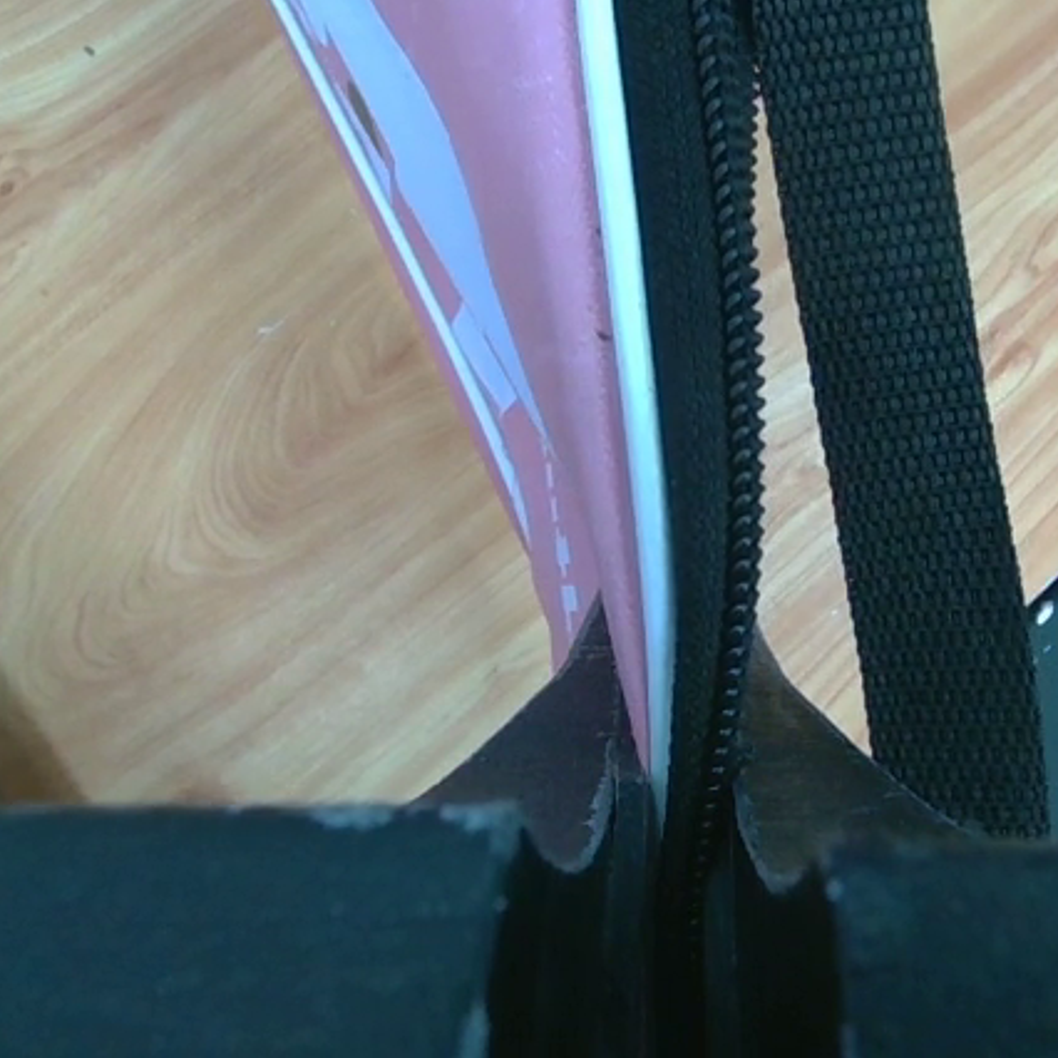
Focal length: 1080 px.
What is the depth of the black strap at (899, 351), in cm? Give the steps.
Actual span ≈ 1.7 cm
Opposite edges: (810, 366), (974, 340)
Apparent span = √((974 - 810)² + (366 - 340)²) = 166 px
Depth = focal length × actual span / apparent span = 1080 × 1.7 / 166 = 11.1 cm
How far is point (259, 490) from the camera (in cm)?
28.2
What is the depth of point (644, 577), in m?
0.091
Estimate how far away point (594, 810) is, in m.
0.074
